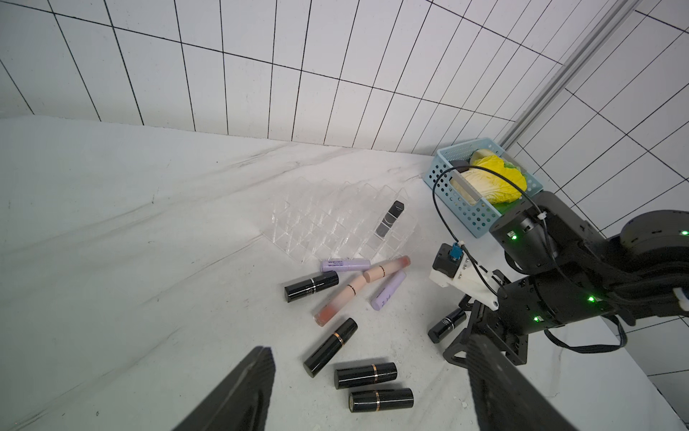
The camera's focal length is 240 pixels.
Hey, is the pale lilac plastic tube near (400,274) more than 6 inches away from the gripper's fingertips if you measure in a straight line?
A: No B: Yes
B
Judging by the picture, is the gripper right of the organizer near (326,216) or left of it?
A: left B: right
B
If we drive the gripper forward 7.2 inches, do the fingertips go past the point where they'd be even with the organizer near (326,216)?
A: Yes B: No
B
